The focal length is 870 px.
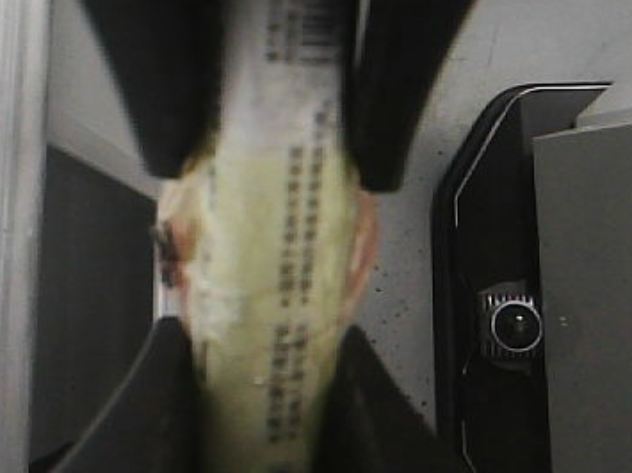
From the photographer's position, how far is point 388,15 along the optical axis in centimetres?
7.8

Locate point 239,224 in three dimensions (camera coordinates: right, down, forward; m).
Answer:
(-0.008, -0.001, 0.096)

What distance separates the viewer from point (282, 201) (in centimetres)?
9.4

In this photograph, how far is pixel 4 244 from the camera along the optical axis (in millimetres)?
249

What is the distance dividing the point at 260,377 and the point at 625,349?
25.93 inches

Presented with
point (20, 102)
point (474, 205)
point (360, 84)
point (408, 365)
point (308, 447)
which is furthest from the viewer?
point (408, 365)

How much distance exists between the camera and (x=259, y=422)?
0.341 feet

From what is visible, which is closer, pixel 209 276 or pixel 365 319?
pixel 209 276

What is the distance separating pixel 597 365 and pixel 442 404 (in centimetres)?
26.7

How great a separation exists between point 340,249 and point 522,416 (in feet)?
2.763

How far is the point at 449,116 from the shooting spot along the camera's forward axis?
3.578 feet

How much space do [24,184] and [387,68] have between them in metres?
0.194

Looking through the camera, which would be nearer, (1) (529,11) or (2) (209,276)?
(2) (209,276)

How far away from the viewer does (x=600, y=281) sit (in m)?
0.745

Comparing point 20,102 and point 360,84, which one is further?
point 20,102

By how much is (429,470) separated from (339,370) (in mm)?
21

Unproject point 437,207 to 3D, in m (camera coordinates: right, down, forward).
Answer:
(0.137, -0.034, 1.008)

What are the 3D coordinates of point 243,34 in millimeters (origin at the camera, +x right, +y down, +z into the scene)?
(-7, -21, 88)

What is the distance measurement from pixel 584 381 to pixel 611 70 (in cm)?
46.4

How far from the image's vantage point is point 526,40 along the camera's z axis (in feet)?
3.604

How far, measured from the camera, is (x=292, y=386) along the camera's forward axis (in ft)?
0.338

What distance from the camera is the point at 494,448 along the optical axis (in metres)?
0.934

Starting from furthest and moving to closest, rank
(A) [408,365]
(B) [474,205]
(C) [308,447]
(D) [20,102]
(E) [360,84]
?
1. (A) [408,365]
2. (B) [474,205]
3. (D) [20,102]
4. (C) [308,447]
5. (E) [360,84]
